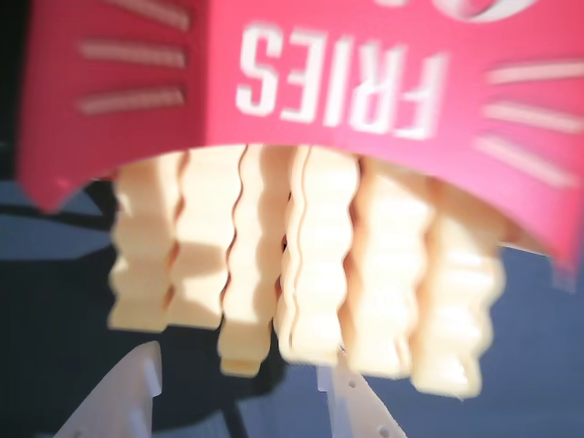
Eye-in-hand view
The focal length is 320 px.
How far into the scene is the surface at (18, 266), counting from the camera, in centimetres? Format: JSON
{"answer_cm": 12.2}
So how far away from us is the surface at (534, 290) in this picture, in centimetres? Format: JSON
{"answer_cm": 13.0}
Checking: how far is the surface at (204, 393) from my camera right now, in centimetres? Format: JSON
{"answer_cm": 13.4}
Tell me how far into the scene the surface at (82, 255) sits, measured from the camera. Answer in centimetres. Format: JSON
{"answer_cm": 12.3}
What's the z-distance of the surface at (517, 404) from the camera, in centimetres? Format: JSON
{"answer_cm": 13.9}
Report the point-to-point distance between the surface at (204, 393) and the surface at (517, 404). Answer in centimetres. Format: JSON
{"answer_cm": 13.8}
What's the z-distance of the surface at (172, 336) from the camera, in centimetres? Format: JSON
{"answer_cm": 12.9}
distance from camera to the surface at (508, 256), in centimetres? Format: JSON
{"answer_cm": 12.8}
